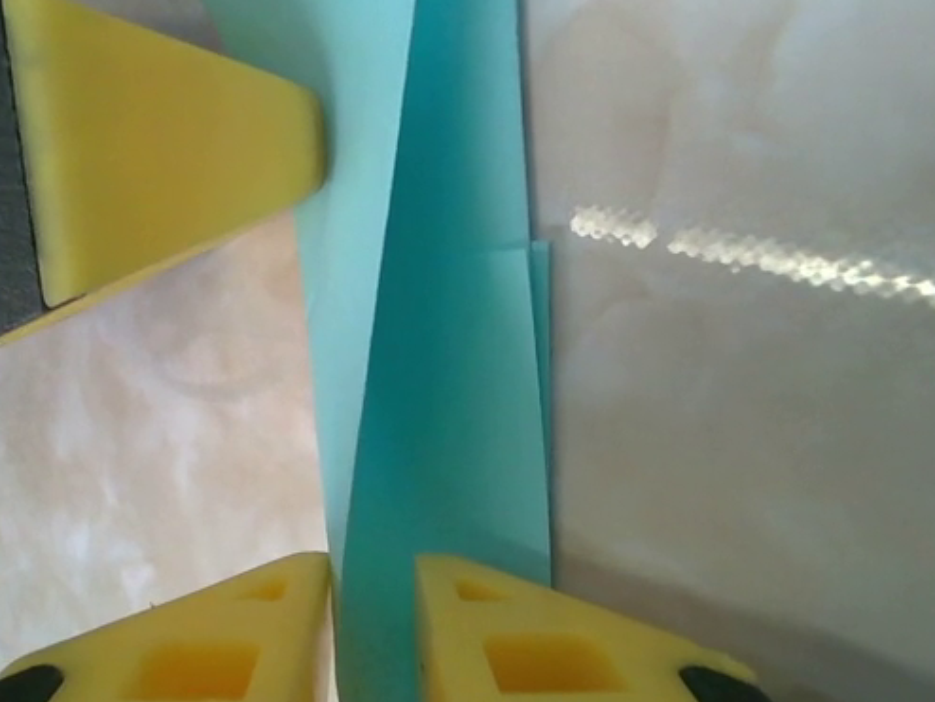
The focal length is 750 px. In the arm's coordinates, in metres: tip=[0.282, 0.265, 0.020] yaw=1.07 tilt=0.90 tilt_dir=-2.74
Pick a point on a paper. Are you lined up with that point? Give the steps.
Paper: at (430, 262)
Going straight down, the gripper lands at: (401, 579)
Gap right in the image ≈ 0.005 m
Gap up in the image ≈ 0.041 m
Image right, in the arm's axes = (cos(yaw), sin(yaw)) = (cos(1.07), sin(1.07)) = (0.480, 0.877)
Image up, in the arm's axes = (-sin(yaw), cos(yaw)) = (-0.877, 0.480)
Move = gap right * image right + gap up * image up = 0.005 * (0.480, 0.877) + 0.041 * (-0.877, 0.480) = (-0.034, 0.024) m
New position = tip + move = (0.282, 0.265) + (-0.034, 0.024) = (0.248, 0.289) m
Distance to move = sqrt((-0.034)^2 + 0.024^2) = 0.042 m
Lined up (within 0.02 m)? 0.042 >= 0.02, so no
